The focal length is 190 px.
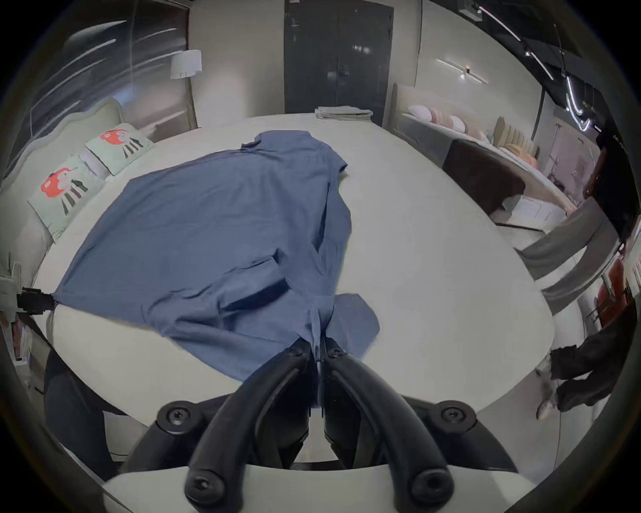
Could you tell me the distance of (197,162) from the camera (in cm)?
39.4

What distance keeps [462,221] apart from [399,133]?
2.57 metres

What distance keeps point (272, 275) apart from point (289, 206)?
0.416ft

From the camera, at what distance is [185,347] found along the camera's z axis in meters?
0.13

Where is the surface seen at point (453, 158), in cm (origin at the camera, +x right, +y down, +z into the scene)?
(113.2, -84.3, 121.8)

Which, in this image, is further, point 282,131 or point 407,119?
point 407,119

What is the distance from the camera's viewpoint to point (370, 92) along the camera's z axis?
77.66 inches

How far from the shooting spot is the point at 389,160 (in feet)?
1.37

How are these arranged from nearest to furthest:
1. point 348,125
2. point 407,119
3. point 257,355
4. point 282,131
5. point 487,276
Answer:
point 257,355
point 487,276
point 282,131
point 348,125
point 407,119

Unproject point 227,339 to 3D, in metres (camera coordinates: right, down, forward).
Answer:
(-0.076, 0.067, 0.133)

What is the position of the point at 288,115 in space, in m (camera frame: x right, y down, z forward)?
(-0.199, -0.884, 0.954)

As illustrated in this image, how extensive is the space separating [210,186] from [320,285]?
29.3 centimetres

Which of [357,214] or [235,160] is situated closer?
[357,214]

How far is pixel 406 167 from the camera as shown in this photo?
397 millimetres

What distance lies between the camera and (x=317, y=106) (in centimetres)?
211.4

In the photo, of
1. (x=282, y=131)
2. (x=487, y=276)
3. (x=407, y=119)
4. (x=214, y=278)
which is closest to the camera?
(x=214, y=278)

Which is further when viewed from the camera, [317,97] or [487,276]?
[317,97]

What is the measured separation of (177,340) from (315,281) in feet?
0.47

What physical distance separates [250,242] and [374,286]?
148mm

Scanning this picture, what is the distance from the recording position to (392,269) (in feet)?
0.67

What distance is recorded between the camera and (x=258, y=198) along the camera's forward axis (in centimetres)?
27.4

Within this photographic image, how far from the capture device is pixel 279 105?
205.3cm

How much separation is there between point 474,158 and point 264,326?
168.1cm
